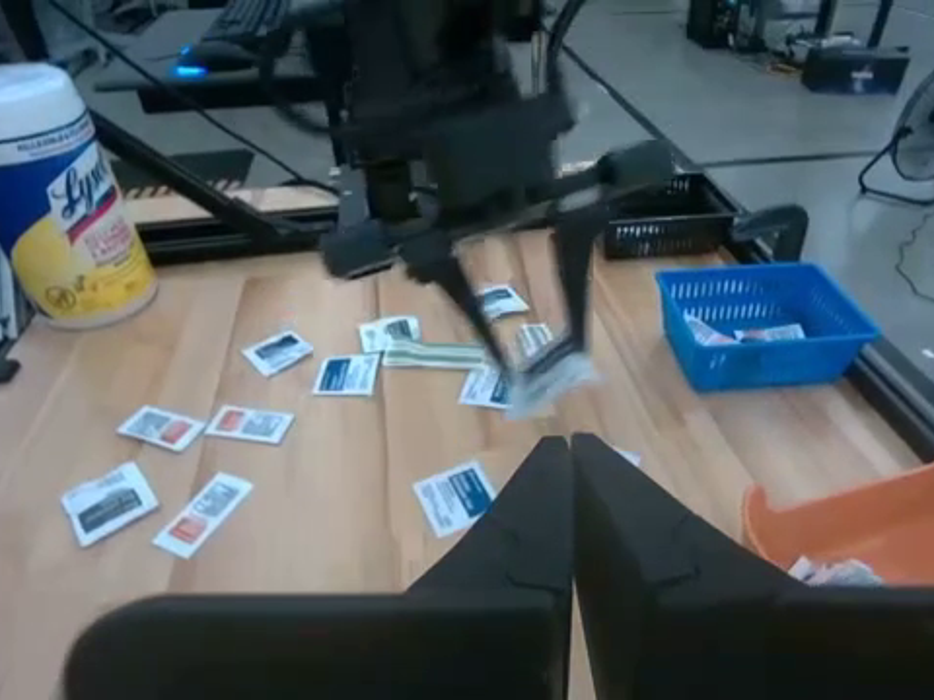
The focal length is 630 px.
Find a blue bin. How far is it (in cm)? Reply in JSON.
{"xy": [742, 298], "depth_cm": 57.9}
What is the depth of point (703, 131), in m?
3.368
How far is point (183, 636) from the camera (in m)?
0.035
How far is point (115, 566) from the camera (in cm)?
39.3
